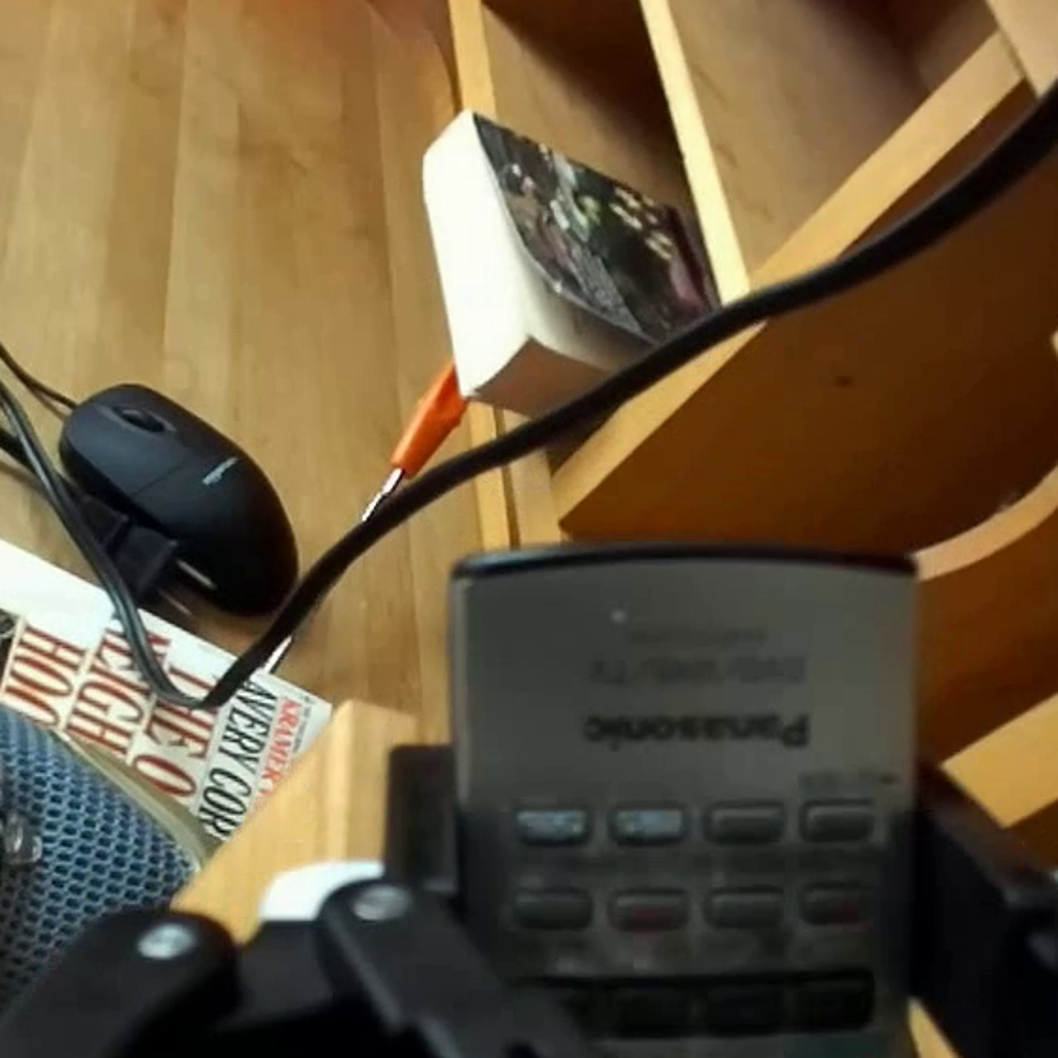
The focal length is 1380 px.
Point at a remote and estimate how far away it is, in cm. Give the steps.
Position in the image: (684, 698)
Edge pixels: (457, 838), (904, 835)
Apparent size = sqrt((904 - 457)**2 + (838 - 835)**2) = 447 px
Physical size ~ 4.7 cm
Distance = focal length * physical size / apparent size = 1380 * 4.7 / 447 = 14.5 cm
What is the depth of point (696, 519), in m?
0.388
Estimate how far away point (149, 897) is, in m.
0.362
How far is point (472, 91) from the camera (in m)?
0.521
